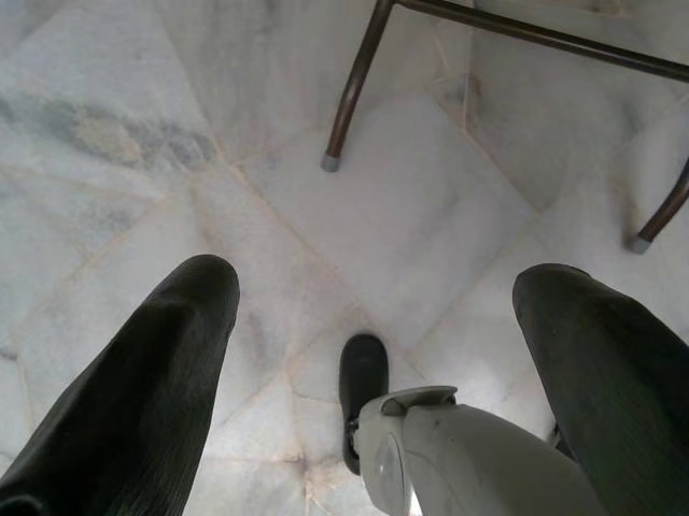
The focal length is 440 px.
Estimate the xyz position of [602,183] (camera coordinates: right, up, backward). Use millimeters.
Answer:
(382, 112, -651)

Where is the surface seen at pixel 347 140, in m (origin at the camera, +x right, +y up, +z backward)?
(0.000, 0.173, -0.644)

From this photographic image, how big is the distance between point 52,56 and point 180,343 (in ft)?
2.55

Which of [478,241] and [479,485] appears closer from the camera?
[479,485]

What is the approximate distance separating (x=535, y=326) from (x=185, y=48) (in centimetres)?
70.3

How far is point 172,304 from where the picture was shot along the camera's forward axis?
0.255 ft

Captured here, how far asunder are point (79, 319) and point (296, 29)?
53.4 cm

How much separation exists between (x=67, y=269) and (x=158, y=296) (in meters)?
0.67

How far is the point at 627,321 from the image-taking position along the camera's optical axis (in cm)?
7.3

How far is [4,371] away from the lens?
24.73 inches

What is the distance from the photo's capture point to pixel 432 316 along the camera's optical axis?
63.7 centimetres

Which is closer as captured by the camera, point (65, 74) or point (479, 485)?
point (479, 485)

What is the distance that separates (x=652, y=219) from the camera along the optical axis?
23.66 inches

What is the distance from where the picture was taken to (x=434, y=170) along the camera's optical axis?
2.117 ft

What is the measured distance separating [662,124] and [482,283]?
36.8 centimetres

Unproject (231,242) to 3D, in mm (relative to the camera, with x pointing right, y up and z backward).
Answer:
(-168, 22, -637)

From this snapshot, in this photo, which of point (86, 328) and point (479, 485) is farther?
point (86, 328)

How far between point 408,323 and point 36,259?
0.55m

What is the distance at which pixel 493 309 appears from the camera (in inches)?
25.19

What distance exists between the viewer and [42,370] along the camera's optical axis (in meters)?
0.63

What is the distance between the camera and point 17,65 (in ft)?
2.12
